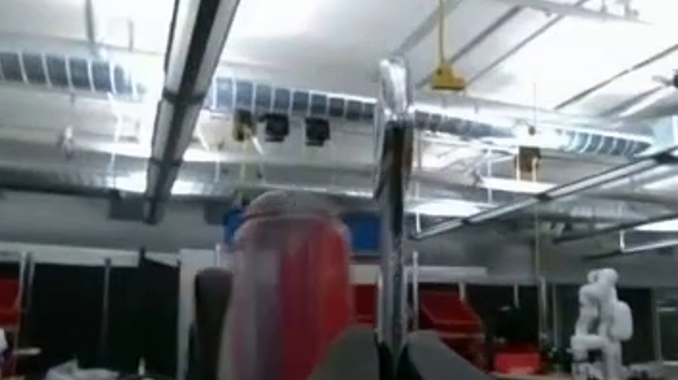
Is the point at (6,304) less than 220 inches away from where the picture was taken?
Yep.
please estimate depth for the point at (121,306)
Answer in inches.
Roughly 155.1 inches.
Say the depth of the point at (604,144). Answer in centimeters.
Roughly 470.1 centimeters.
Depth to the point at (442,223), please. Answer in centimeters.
Close to 495.4 centimeters.
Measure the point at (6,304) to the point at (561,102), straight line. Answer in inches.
155.7 inches
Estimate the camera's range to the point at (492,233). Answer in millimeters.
Maybe 5114 millimeters.
